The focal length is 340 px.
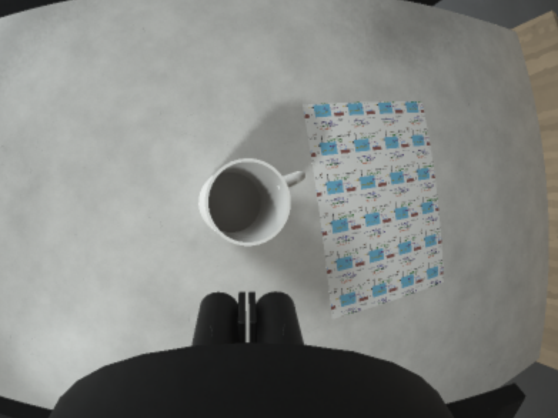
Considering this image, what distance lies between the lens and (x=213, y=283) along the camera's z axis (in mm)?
412

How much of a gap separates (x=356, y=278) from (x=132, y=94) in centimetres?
38.7

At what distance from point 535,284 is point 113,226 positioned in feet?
2.706

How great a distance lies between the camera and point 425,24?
19.96 inches

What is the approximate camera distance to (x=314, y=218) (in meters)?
0.449

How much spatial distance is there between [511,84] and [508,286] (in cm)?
41.5

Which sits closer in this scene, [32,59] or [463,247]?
[32,59]

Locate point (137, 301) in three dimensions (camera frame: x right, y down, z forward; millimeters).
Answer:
(-173, 115, 386)

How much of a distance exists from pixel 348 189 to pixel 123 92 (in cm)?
32.3

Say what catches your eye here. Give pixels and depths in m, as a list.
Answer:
- mug [247,201]: 0.419 m

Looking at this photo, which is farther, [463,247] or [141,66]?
[463,247]

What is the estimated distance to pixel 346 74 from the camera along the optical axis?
460mm

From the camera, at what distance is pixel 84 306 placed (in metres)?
0.366

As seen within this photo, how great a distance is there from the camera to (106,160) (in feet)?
1.225

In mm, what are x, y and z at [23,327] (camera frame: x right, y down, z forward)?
(-332, 157, 340)

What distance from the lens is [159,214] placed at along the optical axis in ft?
1.289

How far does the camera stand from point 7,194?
33.5cm
